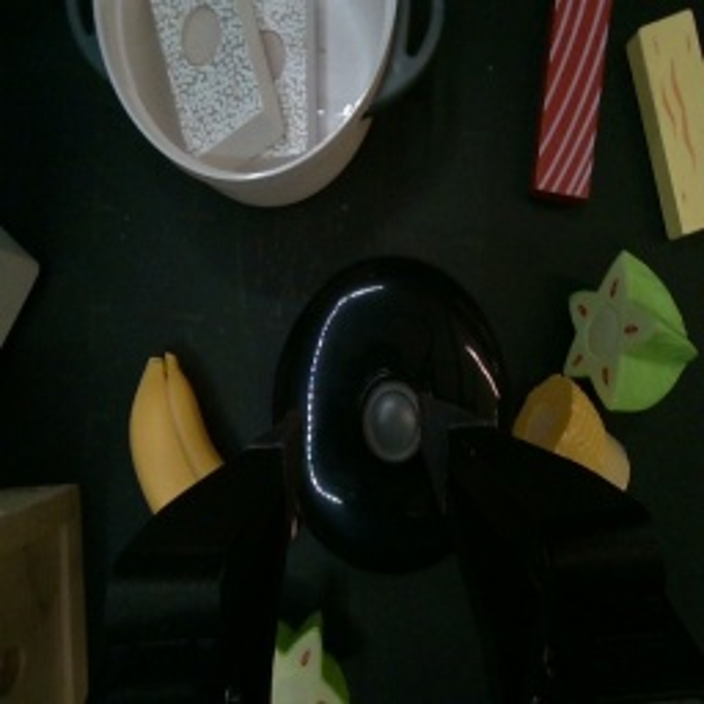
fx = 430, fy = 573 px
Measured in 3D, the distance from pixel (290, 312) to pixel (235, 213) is 0.05 meters.
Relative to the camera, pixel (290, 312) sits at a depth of 0.23 meters.
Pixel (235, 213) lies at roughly 0.23 meters from the camera.
